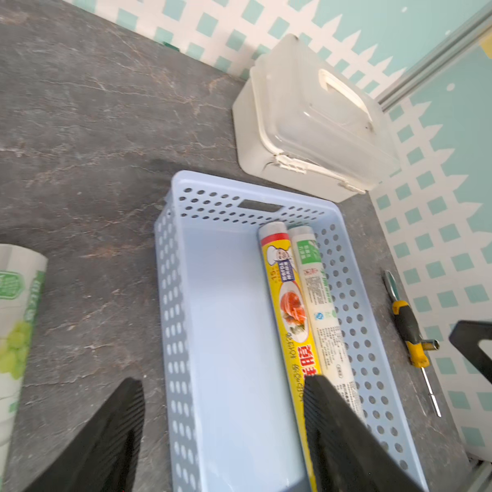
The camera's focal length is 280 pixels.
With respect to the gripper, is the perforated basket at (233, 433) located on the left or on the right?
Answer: right
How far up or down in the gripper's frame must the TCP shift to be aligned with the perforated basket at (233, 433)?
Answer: down: 20.4 centimeters
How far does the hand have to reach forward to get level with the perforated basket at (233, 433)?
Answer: 10.5 centimeters
